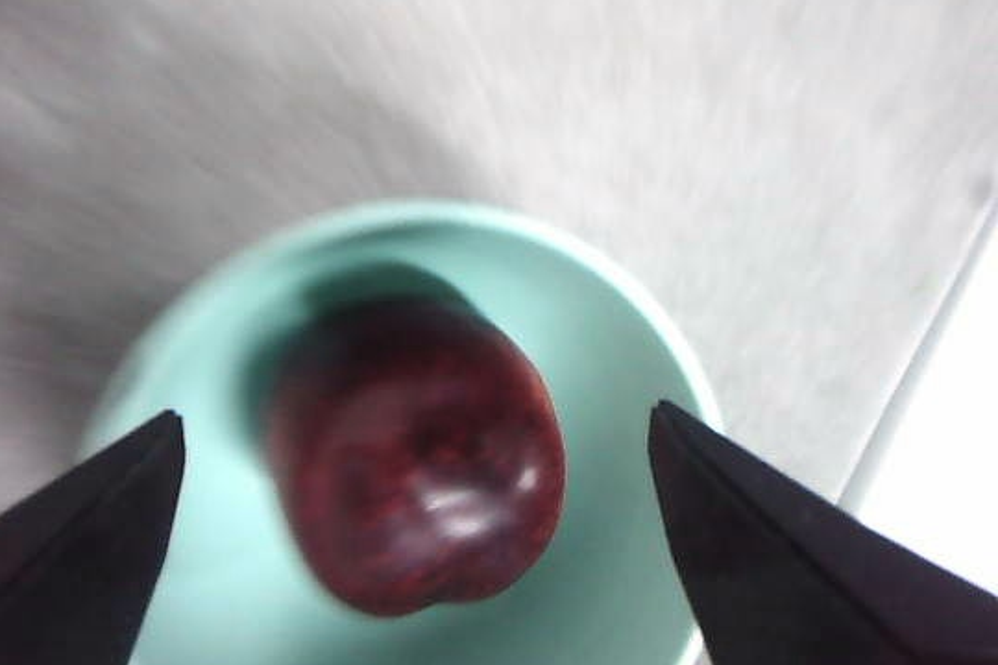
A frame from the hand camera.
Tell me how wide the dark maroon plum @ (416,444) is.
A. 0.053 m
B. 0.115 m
A

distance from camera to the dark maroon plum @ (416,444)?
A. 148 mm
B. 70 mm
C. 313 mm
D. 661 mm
A

